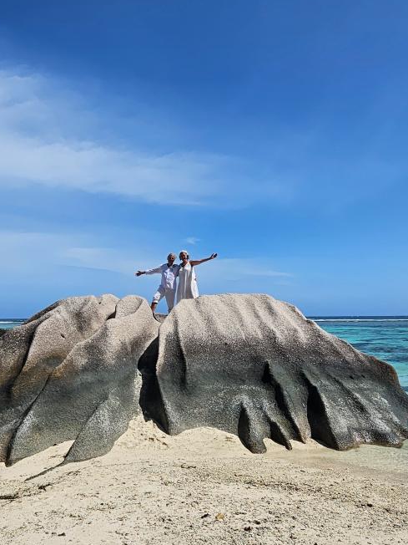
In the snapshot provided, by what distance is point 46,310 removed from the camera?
751 centimetres

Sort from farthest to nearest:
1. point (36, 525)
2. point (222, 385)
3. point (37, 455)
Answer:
point (222, 385) → point (37, 455) → point (36, 525)

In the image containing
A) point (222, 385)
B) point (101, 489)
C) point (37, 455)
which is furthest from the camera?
point (222, 385)

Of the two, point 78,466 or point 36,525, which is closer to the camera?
point 36,525

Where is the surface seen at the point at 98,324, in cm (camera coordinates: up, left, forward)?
(-79, 156, 726)

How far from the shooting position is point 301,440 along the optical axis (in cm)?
601

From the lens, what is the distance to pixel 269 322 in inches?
278

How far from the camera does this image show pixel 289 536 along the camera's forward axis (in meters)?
3.50

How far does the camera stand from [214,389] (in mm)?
6321

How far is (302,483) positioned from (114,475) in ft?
5.82

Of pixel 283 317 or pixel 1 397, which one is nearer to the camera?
pixel 1 397

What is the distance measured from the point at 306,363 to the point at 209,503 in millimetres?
3021

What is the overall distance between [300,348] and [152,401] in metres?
2.13

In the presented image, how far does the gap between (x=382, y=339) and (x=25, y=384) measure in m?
24.2

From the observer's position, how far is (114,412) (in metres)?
5.81

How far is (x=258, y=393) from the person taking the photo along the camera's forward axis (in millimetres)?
6373

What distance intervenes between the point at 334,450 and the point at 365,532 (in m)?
2.35

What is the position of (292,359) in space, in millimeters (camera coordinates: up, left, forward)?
(-1170, -1173, 6683)

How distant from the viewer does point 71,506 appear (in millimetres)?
3966

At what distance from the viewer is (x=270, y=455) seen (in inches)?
221

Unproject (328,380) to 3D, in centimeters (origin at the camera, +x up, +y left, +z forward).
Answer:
(-143, -162, 659)

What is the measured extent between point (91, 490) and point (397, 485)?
2.89m

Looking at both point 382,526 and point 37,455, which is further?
point 37,455
